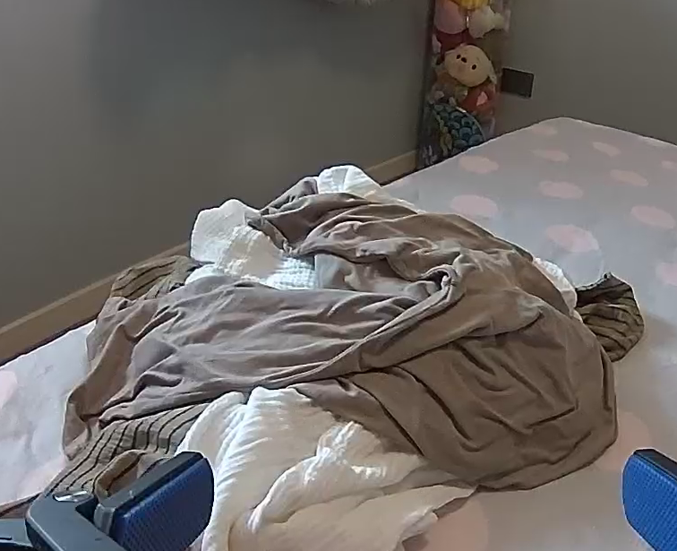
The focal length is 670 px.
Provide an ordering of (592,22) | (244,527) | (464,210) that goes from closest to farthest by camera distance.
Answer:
(244,527)
(464,210)
(592,22)

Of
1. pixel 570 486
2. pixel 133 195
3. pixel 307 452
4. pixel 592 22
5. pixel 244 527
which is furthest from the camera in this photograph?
pixel 592 22

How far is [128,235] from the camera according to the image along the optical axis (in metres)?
1.57

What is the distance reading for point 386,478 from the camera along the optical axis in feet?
1.41

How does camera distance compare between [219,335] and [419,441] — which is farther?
[219,335]

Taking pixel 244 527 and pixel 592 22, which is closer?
pixel 244 527

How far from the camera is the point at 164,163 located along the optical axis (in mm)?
1569

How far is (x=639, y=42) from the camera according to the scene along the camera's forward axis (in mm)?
1961

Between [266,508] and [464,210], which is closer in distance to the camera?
[266,508]

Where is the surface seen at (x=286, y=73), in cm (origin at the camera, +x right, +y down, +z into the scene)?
(-15.1, -55.1, 177.8)

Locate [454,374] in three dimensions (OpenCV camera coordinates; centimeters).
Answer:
(8.5, 7.3, 48.4)

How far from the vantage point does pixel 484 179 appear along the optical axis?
3.449ft

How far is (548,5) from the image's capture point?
2.11m

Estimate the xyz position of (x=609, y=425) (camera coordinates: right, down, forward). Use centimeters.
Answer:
(22.5, 12.6, 51.9)

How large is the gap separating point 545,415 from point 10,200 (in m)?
1.19

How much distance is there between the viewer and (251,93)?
67.21 inches

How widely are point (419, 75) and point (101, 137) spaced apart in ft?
4.10

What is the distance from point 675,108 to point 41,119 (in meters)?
1.87

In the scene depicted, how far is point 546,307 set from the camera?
1.762ft

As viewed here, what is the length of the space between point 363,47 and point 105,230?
3.210 feet

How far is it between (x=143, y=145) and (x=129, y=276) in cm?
88.4

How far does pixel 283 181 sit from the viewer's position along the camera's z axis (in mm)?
1922

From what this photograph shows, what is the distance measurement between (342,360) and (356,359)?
1.1cm
